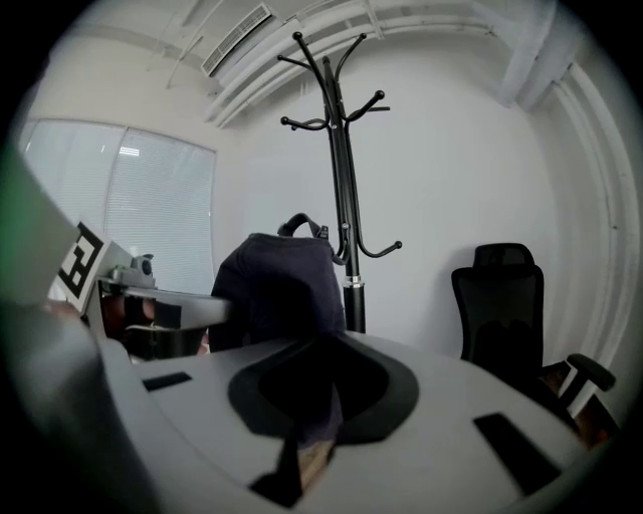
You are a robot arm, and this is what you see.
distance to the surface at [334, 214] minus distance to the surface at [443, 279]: 30 cm
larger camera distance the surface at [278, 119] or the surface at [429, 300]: The surface at [278, 119]
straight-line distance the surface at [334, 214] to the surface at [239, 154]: 164 cm
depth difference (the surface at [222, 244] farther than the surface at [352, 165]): 119 cm
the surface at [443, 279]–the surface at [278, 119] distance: 203 cm
